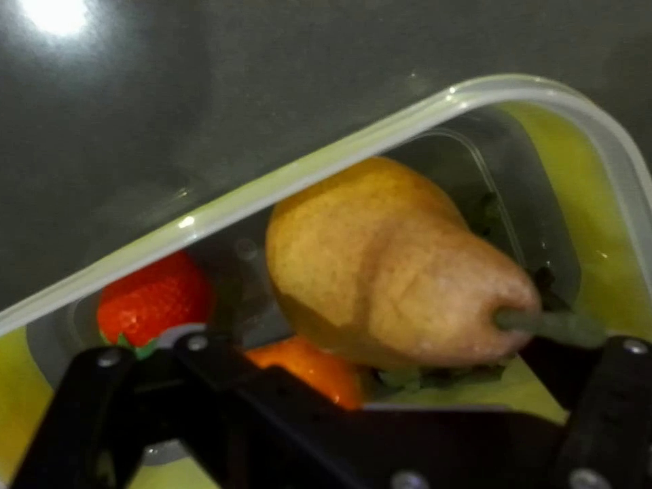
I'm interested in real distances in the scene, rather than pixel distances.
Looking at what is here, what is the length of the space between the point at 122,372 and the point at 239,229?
106 mm

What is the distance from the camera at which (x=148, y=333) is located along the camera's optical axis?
0.529ft

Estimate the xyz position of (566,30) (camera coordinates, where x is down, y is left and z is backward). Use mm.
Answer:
(-71, -79, -172)

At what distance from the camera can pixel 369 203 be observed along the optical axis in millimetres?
137

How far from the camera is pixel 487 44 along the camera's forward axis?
17.5 cm

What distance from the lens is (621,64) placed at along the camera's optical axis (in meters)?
0.17

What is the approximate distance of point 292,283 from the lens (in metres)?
0.14

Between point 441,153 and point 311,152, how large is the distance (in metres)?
0.05

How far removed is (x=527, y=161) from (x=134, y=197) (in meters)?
0.15

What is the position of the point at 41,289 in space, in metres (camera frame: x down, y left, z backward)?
(0.021, 0.130, -0.218)

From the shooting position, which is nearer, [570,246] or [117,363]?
[117,363]

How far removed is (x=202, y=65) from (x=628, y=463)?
16.9 centimetres

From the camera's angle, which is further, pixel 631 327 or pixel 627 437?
pixel 631 327

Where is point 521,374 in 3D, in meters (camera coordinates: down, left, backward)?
(0.047, -0.069, -0.184)

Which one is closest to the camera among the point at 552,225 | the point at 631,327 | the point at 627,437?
the point at 627,437

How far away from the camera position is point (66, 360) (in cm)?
22.0

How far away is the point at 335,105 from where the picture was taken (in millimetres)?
183

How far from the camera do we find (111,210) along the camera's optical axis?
20.2cm

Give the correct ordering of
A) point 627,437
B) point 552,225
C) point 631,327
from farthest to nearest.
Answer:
point 552,225, point 631,327, point 627,437

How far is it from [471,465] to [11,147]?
20.4 centimetres

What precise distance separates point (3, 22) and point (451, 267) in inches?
7.25

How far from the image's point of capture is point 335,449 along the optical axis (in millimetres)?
76
